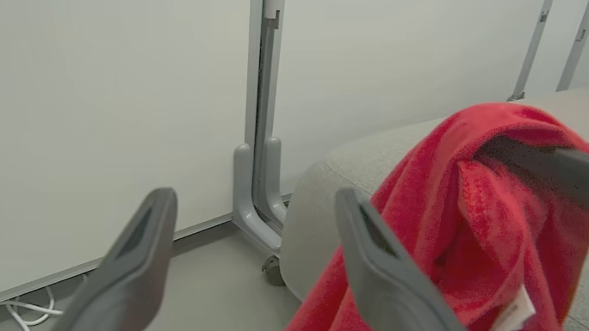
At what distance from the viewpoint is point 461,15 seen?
3.706 ft

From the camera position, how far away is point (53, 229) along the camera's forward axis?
666mm

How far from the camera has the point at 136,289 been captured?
0.256ft

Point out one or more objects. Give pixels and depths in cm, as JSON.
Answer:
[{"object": "clothing", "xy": [449, 235], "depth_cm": 15.3}]

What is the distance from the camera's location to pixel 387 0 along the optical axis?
941 mm

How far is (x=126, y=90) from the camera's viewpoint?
2.147 feet

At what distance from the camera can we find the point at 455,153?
0.150m

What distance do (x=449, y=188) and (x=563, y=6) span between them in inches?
59.13

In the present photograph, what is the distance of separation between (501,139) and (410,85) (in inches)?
40.01

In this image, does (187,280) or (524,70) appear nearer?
(187,280)

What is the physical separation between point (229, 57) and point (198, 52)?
6.4 cm

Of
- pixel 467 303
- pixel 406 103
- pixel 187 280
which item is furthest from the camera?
pixel 406 103

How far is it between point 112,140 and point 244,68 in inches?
10.79

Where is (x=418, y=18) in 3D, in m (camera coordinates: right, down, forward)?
(0.301, -0.355, 1.030)

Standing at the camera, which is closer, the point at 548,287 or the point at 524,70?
the point at 548,287

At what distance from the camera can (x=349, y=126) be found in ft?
3.426

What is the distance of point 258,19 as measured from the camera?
0.762 meters

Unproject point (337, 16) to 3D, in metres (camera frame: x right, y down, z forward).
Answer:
(0.089, -0.305, 0.869)
